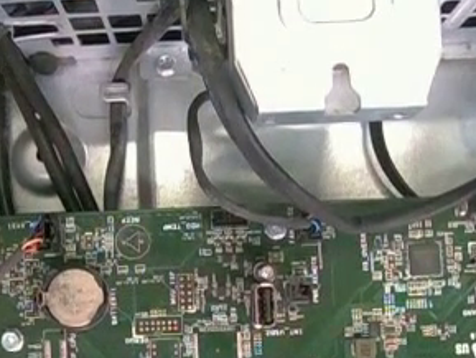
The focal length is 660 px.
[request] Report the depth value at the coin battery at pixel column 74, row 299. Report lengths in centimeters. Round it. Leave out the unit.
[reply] 22
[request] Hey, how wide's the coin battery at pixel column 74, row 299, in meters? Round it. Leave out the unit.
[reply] 0.02
